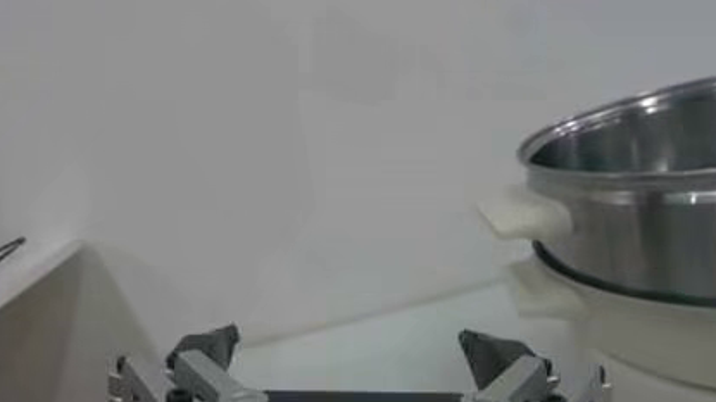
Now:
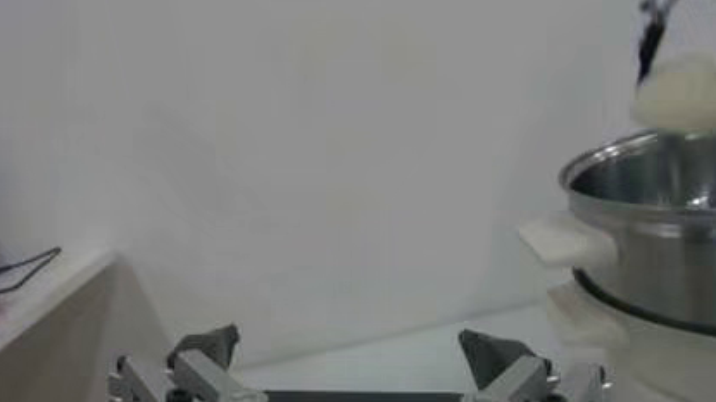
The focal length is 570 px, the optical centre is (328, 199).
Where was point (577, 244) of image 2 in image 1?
[532, 214]
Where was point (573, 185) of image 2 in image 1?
[532, 159]
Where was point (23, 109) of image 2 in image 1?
out of view
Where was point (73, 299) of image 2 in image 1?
[39, 290]
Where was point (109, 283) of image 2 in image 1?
[77, 272]
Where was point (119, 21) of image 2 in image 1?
[79, 4]
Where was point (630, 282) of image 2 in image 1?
[586, 251]
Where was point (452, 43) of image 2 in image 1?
[418, 23]
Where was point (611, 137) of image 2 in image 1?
[571, 113]
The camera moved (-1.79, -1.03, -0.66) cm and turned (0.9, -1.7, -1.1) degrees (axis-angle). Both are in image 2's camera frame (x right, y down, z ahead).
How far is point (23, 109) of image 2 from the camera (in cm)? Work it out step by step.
In image 1: out of view, so can't triangulate
Depth by eye: about 71.7 cm
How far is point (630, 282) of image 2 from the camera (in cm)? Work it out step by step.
In image 1: (586, 251)
Lens distortion: small
With the camera's turn undone = (586, 251) rotated by (-0.9, 1.7, 1.1) degrees = (606, 266)
Parallax in x = 606 - 630 = -24 px
Pixels from centre = 606 - 328 = 278 px
Depth = (focal length * move right - pixels from centre * move ahead) / parallax = (570 * (-1.79) - 278 * (-0.66)) / (-24) = (-1020.3 - (-183.48)) / (-24) = -836.82 / (-24) = 34.9 cm
